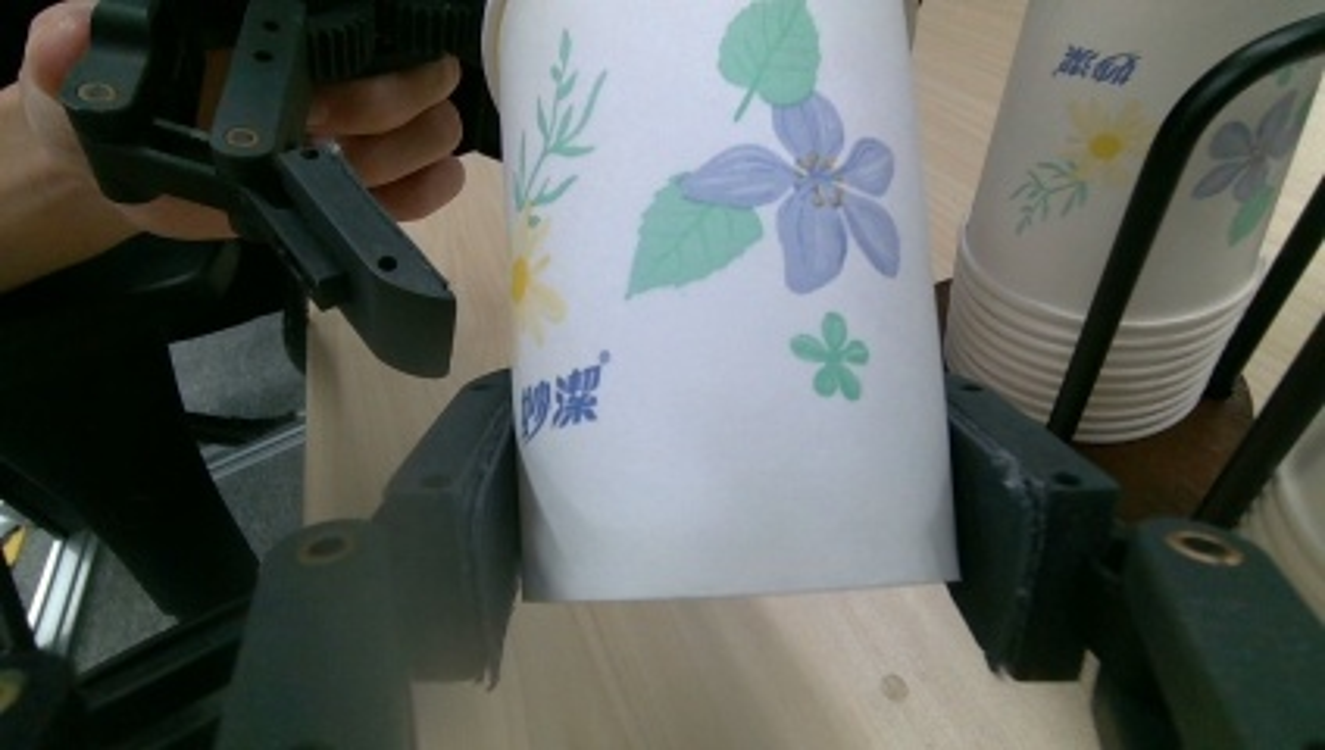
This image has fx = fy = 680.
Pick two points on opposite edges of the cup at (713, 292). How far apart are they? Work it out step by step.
Real size ≈ 4.6 cm
Edges: (513, 306), (931, 277)
Size in pixels = √((931 - 513)² + (306 - 277)²) = 419 px
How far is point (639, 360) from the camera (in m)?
0.065
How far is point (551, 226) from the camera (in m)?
0.071
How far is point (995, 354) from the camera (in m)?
0.193
